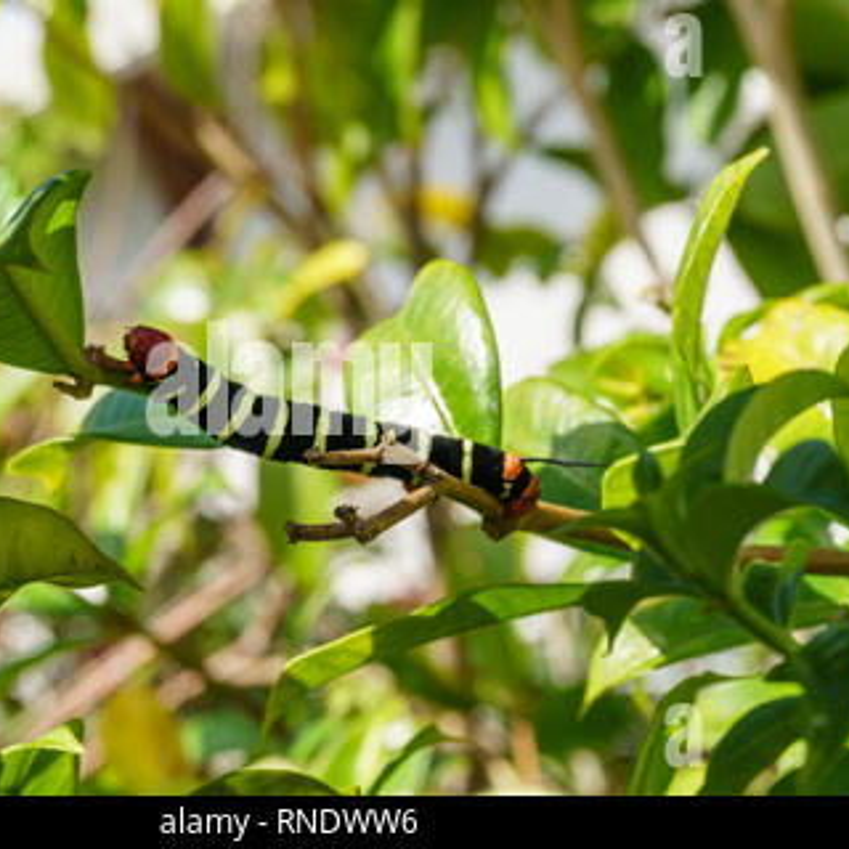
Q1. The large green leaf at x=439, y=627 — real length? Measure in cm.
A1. around 10.5 cm

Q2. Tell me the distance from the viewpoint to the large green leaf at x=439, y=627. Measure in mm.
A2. around 600 mm

